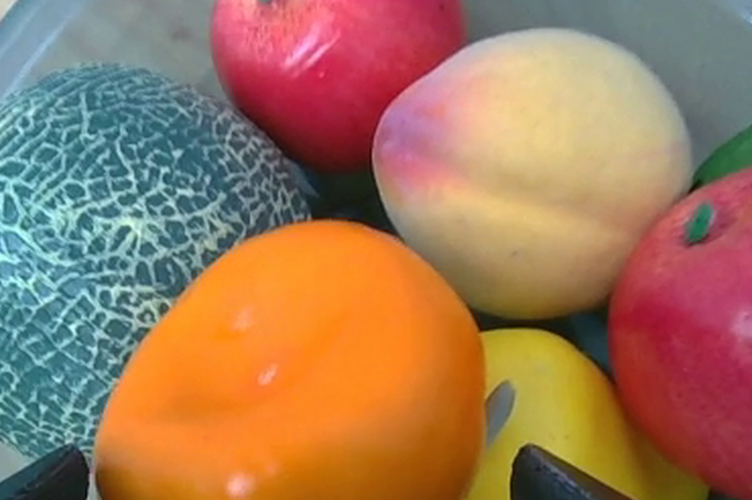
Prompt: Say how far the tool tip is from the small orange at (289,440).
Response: roughly 2.0 cm

